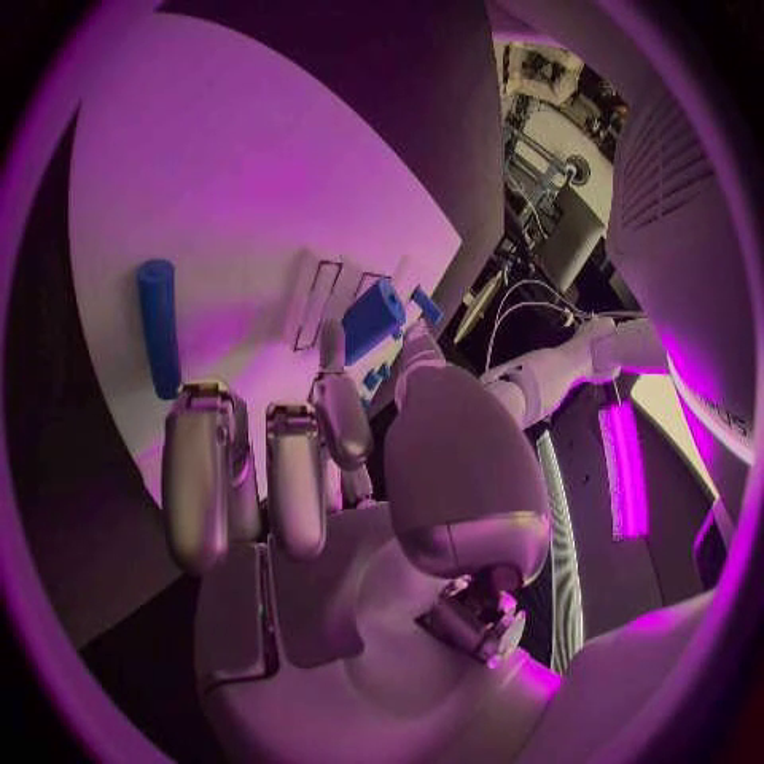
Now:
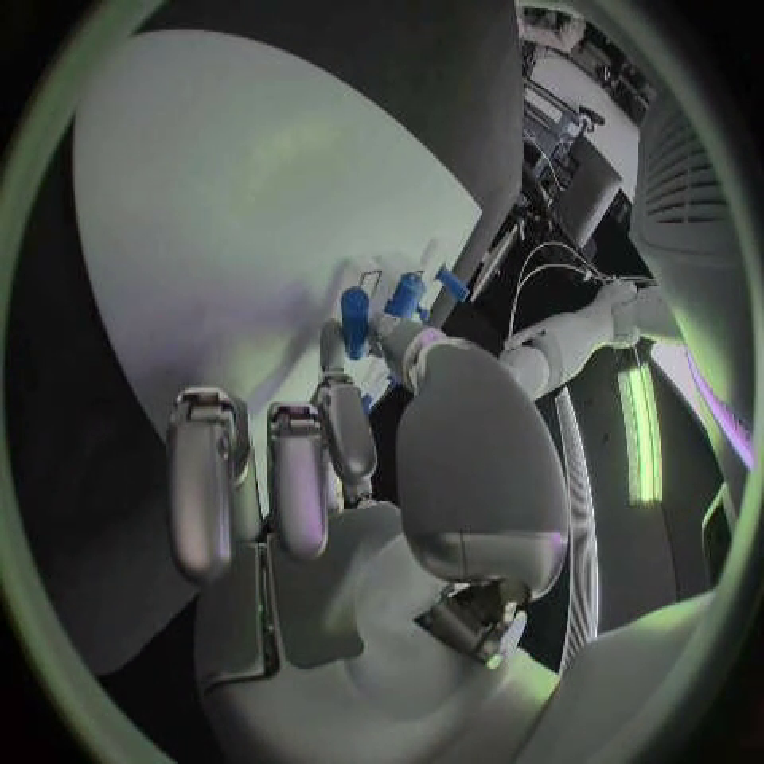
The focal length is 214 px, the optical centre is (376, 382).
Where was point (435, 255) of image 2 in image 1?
[409, 269]
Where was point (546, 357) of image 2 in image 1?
[524, 391]
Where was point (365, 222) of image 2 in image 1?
[334, 215]
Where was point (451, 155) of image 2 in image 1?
[426, 171]
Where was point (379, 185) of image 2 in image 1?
[349, 182]
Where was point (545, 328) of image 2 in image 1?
[522, 363]
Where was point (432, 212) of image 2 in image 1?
[406, 226]
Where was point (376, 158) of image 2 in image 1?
[347, 155]
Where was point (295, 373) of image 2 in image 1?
[255, 361]
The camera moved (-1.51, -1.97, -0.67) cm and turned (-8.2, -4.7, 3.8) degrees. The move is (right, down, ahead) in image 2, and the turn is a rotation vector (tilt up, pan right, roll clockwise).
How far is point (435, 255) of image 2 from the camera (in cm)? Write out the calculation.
In image 1: (409, 269)
Lens distortion: too large to triangulate
Estimated depth ≈ 21.4 cm
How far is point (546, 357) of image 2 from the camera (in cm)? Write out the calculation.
In image 1: (524, 391)
Lens distortion: too large to triangulate
Estimated depth ≈ 32.2 cm
